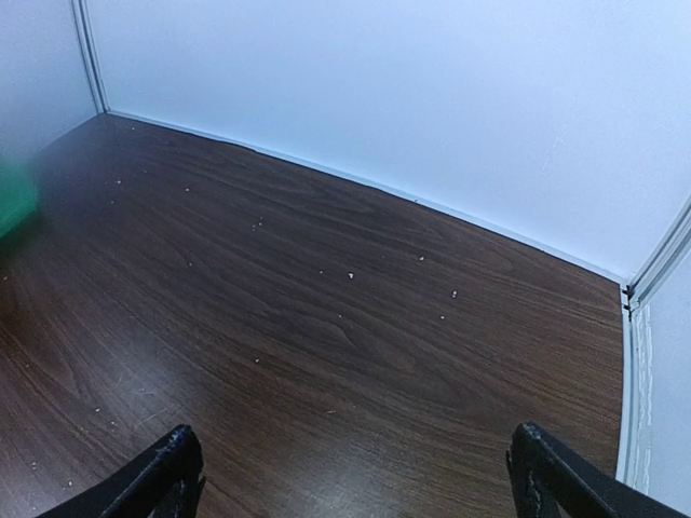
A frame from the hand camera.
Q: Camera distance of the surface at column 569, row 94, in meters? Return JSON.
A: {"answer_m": 0.334}
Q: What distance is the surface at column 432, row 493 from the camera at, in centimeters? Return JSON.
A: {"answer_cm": 23.8}
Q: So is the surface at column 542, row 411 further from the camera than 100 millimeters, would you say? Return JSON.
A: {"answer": true}
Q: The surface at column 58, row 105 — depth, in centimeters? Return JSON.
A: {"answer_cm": 63.4}
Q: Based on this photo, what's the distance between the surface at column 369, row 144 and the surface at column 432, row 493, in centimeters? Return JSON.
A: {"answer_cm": 43.5}
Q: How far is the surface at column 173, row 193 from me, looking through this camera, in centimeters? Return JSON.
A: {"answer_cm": 48.2}
